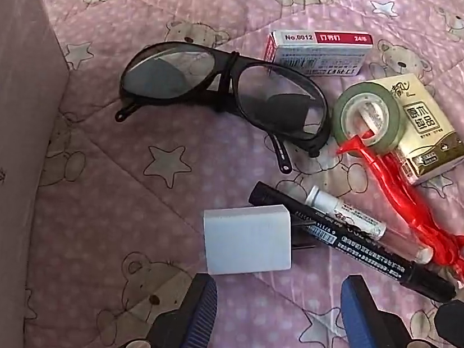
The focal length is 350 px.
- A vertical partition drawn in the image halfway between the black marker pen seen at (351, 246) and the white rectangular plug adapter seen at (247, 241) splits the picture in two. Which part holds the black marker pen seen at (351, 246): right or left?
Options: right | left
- right
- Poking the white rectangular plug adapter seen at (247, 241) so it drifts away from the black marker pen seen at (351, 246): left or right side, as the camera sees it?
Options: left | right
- right
